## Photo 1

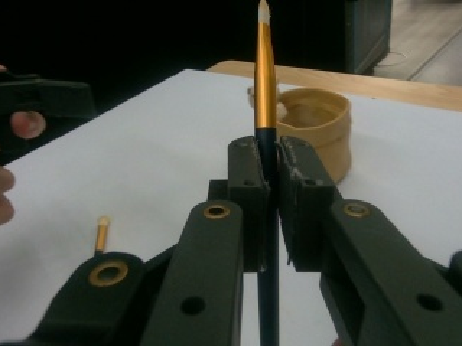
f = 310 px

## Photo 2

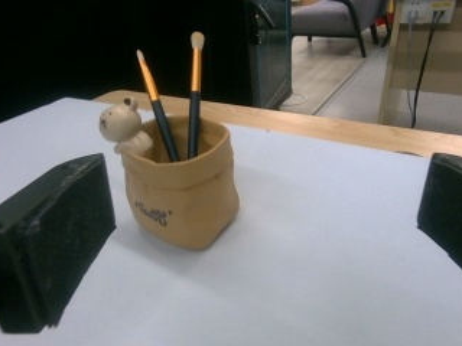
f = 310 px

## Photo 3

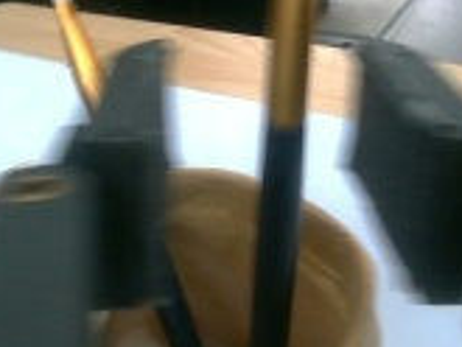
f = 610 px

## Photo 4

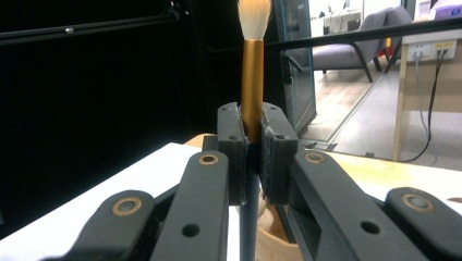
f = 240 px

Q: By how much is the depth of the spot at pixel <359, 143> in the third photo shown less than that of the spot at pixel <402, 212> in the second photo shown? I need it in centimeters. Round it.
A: 14 centimetres
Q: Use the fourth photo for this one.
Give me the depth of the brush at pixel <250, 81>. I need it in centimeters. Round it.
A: 10 centimetres
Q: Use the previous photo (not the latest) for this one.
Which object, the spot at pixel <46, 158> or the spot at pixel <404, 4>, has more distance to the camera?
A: The spot at pixel <404, 4>
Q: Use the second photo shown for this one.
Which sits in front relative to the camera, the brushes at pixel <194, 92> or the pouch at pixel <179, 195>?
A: The pouch
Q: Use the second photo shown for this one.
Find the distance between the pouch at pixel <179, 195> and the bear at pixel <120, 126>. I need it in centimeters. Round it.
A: 6 centimetres
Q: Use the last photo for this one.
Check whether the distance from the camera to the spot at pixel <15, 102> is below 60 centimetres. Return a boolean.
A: False
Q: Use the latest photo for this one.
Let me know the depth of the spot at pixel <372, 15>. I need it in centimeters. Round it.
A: 267 centimetres
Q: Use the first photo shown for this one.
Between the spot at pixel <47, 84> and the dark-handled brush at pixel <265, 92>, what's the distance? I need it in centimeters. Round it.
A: 19 centimetres
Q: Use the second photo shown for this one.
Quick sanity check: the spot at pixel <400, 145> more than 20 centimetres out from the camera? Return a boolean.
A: True
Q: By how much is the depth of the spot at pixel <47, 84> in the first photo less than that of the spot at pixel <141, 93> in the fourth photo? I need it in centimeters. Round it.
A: 104 centimetres
